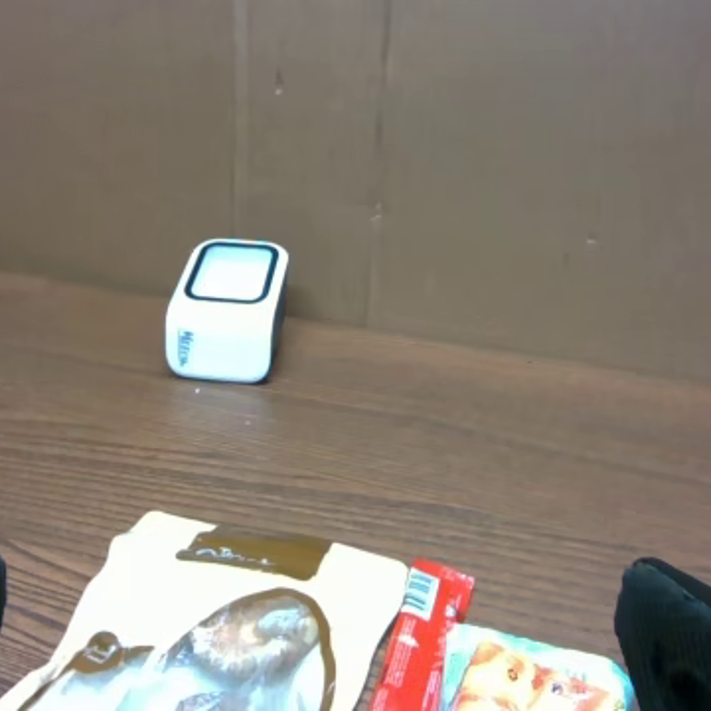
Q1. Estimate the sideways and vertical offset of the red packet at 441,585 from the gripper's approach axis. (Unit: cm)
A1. Right: 6.4 cm; down: 17.5 cm.

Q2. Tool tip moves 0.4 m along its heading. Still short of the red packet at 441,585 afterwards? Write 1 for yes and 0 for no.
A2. 0

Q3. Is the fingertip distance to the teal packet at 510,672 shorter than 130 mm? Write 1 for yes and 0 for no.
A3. 0

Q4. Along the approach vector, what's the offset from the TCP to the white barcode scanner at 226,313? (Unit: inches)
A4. About 16.2 in.

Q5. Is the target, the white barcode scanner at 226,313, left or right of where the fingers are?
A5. Left.

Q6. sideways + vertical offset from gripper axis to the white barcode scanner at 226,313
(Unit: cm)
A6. Left: 7.4 cm; down: 11.4 cm.

